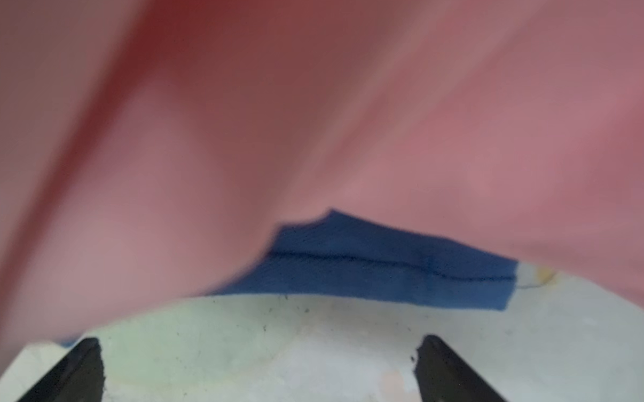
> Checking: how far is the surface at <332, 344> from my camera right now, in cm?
14.3 cm
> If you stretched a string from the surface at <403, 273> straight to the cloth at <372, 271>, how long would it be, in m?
0.010 m
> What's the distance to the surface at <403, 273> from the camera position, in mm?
128 mm
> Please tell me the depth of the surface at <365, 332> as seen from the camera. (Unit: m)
0.140 m
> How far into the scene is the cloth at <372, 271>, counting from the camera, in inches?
5.1 in
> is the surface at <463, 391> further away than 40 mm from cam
yes
